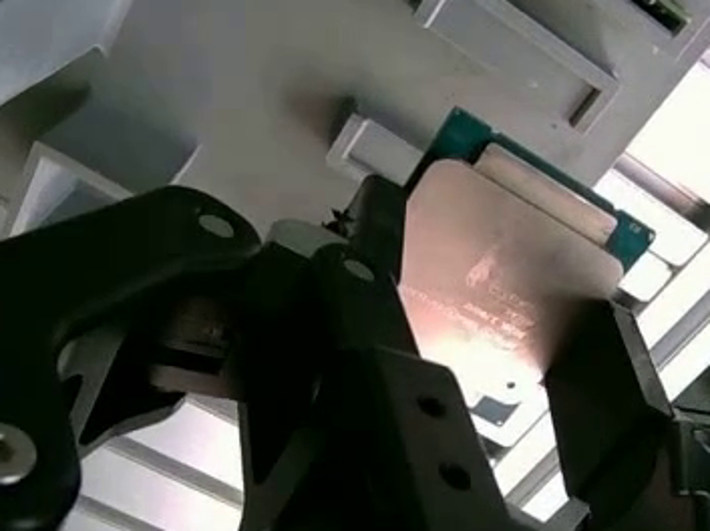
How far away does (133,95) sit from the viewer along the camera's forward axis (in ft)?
0.81

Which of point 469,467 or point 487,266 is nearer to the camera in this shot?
point 469,467

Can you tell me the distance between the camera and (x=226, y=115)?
0.806 ft

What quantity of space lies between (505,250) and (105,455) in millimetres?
234

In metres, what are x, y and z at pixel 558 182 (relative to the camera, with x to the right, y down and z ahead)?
(0.036, -0.015, 0.138)

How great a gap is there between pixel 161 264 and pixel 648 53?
17.4 centimetres

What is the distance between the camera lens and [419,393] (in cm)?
8.7

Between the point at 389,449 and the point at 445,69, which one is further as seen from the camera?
the point at 445,69

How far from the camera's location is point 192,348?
0.348ft

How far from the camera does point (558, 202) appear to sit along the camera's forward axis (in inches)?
5.47

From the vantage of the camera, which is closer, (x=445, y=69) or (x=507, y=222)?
(x=507, y=222)

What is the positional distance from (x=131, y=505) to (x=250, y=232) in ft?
0.85

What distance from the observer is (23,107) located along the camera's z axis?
0.25 m

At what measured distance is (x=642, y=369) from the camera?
0.13 metres

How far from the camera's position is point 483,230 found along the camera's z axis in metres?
0.14

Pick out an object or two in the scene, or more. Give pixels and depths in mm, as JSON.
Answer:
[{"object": "cpu", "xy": [499, 282], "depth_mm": 146}]

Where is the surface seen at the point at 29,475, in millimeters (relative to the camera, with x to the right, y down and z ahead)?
(-26, 17, 66)

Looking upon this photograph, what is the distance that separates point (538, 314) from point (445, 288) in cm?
1.8
